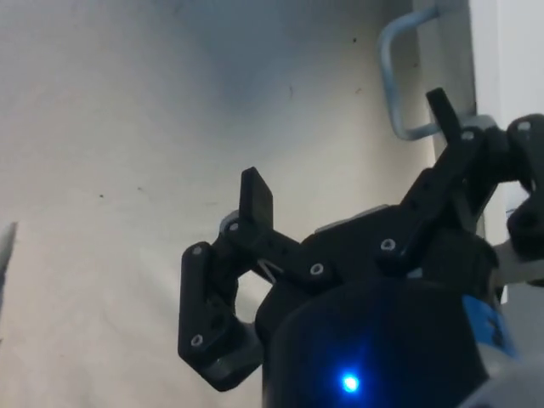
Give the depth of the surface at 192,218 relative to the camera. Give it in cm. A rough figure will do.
50 cm
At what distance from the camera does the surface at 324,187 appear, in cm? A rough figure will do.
56 cm
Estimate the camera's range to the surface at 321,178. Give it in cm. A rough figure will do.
56 cm
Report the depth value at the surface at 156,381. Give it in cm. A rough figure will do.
60 cm
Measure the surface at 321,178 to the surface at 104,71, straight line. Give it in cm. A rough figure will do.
25 cm
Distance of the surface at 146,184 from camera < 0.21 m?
no
